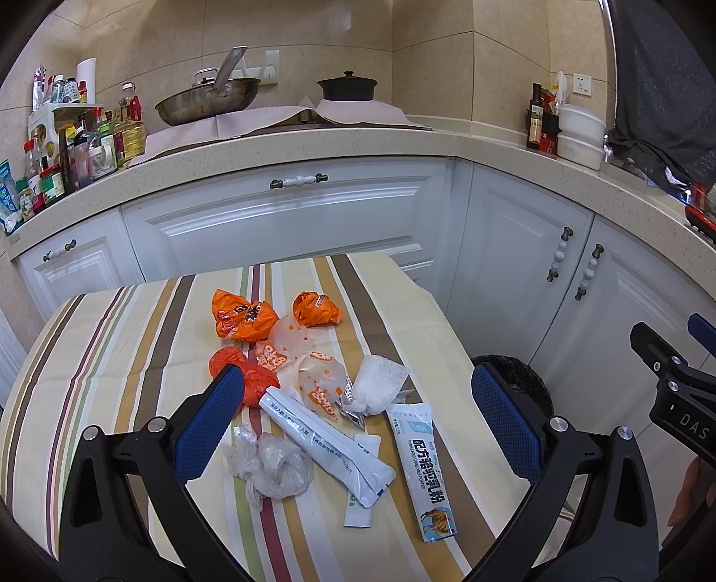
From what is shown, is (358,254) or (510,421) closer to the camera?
(510,421)

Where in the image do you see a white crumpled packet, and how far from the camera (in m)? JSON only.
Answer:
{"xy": [381, 385], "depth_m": 0.230}

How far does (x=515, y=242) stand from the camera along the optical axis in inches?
21.84

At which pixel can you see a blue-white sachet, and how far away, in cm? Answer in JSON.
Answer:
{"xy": [425, 466], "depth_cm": 17.5}

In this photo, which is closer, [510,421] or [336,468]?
[510,421]

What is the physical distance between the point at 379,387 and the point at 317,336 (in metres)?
0.13

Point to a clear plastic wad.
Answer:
(273,466)

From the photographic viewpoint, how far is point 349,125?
1.727 ft

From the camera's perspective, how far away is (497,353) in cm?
68.4

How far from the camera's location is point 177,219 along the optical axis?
0.47 m

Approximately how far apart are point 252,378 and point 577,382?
0.62 metres

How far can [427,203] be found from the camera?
27.54 inches

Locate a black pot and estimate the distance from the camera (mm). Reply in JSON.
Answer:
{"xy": [347, 87], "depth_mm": 660}

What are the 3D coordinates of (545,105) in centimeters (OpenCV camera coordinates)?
(61.9, -61.2, 60.7)

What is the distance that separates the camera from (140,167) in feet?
1.17

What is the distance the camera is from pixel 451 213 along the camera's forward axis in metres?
0.73

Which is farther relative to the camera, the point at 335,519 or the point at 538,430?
the point at 335,519

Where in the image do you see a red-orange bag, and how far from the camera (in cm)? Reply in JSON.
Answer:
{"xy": [251, 376], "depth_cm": 23.0}

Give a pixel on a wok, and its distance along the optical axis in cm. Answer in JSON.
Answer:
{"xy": [206, 101], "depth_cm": 48.2}

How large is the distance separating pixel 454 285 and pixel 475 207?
0.26 metres

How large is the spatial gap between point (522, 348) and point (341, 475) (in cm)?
59.3

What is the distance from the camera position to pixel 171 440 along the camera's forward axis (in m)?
0.06

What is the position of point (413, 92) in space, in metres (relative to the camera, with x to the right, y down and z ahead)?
(0.209, -0.765, 0.859)
